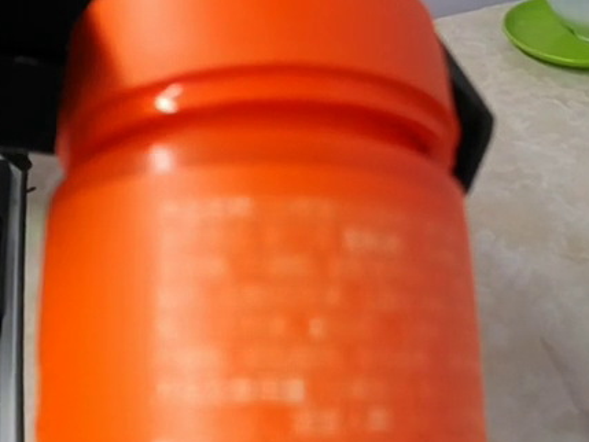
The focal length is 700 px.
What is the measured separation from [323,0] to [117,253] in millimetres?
33

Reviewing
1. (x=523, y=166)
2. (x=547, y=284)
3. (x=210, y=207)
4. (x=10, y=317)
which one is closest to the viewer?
(x=210, y=207)

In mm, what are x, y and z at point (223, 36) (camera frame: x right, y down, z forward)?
(-7, -18, 67)

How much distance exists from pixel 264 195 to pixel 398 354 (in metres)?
0.019

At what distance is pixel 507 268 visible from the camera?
431 millimetres

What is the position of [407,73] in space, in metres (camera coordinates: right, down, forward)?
(0.012, -0.016, 0.073)

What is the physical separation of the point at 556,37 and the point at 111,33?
65.5 cm

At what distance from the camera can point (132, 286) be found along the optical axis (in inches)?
2.43

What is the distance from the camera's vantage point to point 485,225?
0.463 metres

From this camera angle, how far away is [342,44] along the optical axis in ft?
0.227

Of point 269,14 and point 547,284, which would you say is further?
point 547,284

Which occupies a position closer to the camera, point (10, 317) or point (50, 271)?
point (50, 271)

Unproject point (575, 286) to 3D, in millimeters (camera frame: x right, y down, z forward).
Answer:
(171, 40, 412)

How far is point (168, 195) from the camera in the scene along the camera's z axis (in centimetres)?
6.3

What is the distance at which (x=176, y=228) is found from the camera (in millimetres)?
62

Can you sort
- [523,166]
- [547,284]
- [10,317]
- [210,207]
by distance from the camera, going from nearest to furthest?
[210,207] → [547,284] → [10,317] → [523,166]

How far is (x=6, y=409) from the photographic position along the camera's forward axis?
1.264 ft

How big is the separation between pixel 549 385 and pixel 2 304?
0.347 meters

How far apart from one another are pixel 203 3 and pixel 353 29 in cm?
1.6

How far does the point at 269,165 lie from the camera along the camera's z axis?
0.063 meters

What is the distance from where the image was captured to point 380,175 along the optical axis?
6.7 cm
